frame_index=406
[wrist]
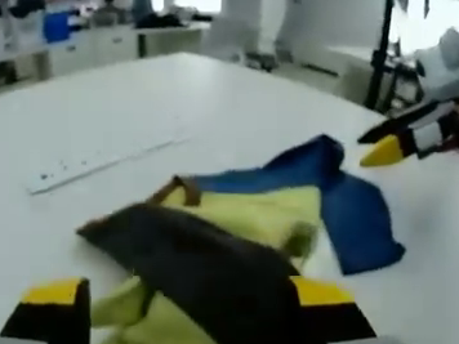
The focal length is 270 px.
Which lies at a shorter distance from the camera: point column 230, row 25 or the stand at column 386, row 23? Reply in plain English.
The stand at column 386, row 23, by the look of it.
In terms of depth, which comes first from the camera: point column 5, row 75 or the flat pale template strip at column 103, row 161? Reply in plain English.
The flat pale template strip at column 103, row 161 sits closer.
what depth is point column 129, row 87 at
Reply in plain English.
Approximately 63.3cm.
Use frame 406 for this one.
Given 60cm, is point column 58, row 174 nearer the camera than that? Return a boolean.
true
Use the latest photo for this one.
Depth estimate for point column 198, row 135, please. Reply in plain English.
Approximately 43.4cm.
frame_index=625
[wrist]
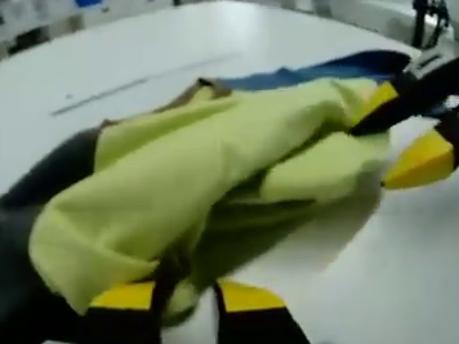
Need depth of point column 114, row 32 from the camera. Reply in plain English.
It's about 57.7cm away.
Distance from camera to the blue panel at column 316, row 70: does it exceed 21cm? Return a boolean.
true
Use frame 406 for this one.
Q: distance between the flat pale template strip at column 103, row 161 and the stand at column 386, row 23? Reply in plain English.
Approximately 90.1cm.
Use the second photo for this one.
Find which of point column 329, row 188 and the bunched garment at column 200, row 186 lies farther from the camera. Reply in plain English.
Point column 329, row 188 is more distant.
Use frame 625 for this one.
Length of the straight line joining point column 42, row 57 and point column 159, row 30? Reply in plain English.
Just about 29.1cm.
